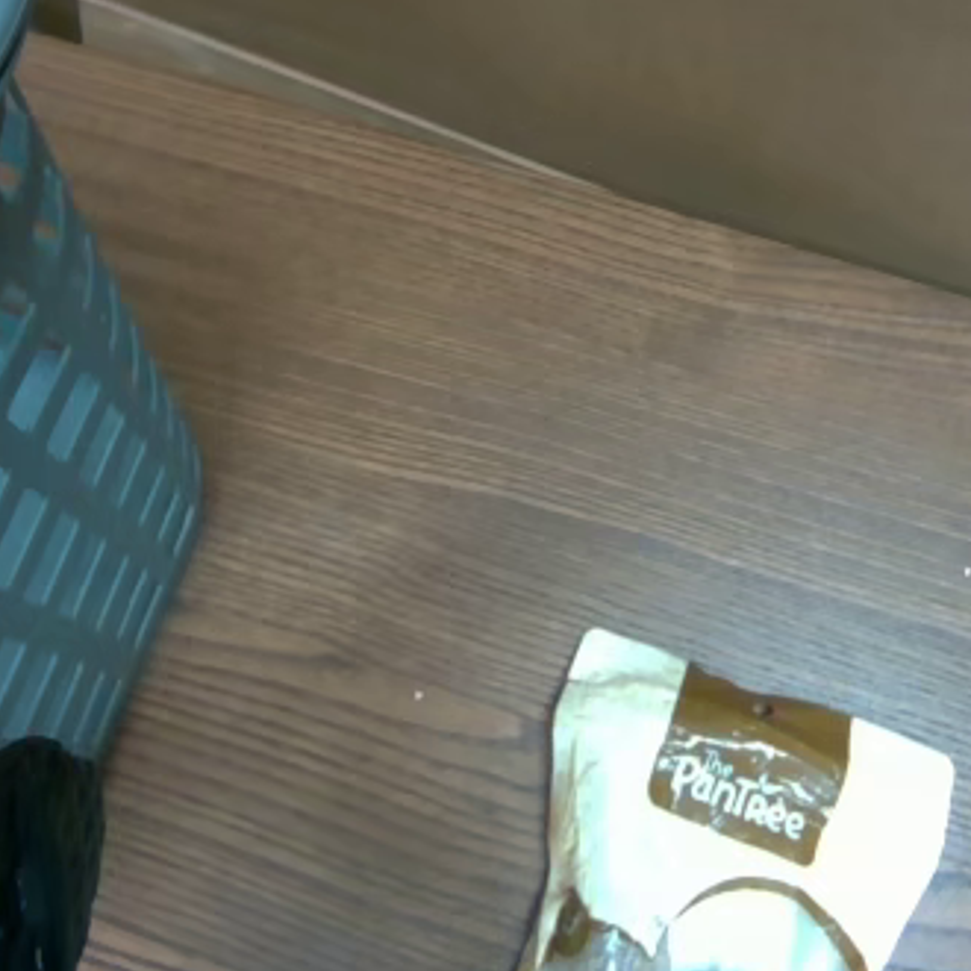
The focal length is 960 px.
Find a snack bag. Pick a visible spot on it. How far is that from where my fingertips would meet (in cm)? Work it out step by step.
Where the fingertips would meet: at (538, 796), depth: about 9.5 cm
Snack bag: at (751, 810), depth: about 35.7 cm
Ahead = object depth - fingertip depth = 35.7 - 9.5 = 26.2 cm
Right of the fingertips: about 7.7 cm
Down from the fingertips: about 9.8 cm
Total distance = sqrt(ahead^2 + right^2 + down^2) = sqrt(26.2^2 + 7.7^2 + 9.8^2) = 29.0 cm
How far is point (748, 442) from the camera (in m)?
0.433
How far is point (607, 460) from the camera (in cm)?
42.9
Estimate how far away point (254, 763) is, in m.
0.380
